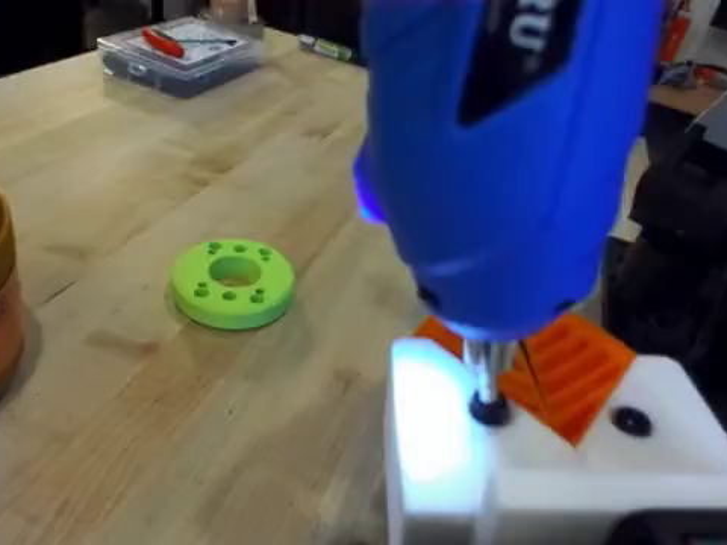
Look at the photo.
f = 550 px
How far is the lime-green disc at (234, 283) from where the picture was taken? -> 42.0 cm
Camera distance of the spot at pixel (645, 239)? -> 44.7 cm
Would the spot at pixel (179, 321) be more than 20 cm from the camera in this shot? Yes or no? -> yes
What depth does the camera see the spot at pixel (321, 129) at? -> 69.0 cm
